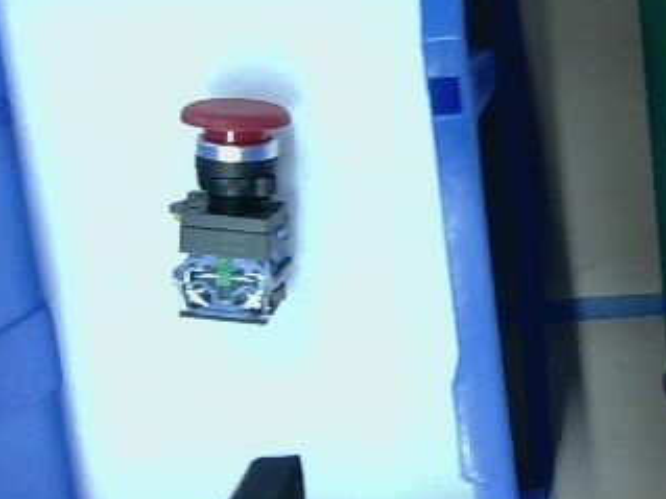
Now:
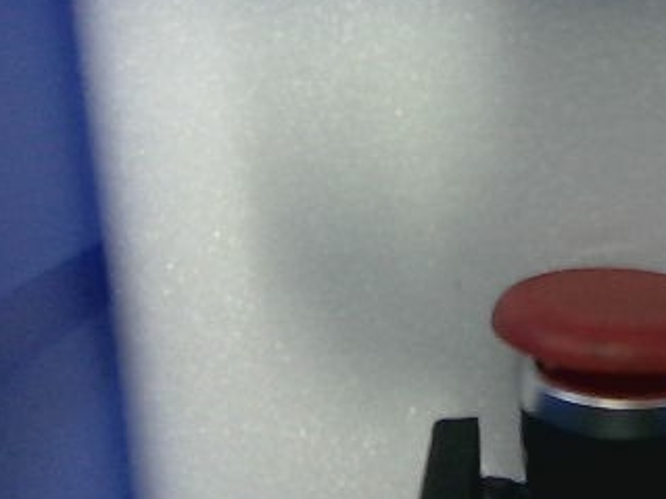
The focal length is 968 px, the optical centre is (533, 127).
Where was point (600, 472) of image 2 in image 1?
on the gripper
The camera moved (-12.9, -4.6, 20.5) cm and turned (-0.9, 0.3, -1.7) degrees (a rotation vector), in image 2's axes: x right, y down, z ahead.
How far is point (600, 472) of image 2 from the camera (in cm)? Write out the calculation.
In image 1: it moves with the camera, so can't triangulate
Estimated depth ≈ 13.7 cm
